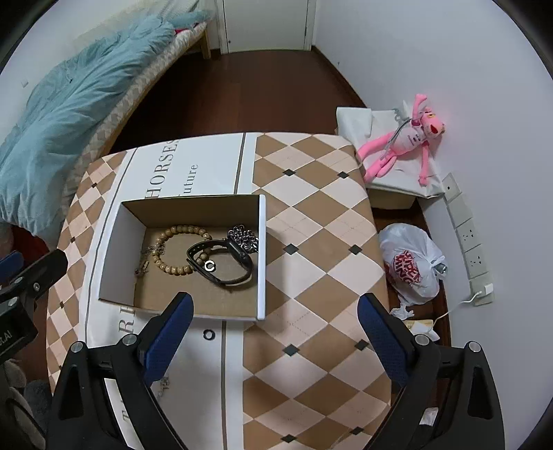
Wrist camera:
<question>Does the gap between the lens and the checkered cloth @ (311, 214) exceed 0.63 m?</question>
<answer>No.</answer>
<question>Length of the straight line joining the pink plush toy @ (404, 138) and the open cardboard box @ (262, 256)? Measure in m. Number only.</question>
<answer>0.71</answer>
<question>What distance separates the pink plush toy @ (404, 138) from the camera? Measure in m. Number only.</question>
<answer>0.58</answer>
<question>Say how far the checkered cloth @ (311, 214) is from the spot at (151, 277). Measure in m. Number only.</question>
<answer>0.23</answer>
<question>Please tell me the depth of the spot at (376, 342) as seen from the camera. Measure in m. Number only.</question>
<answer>0.08</answer>
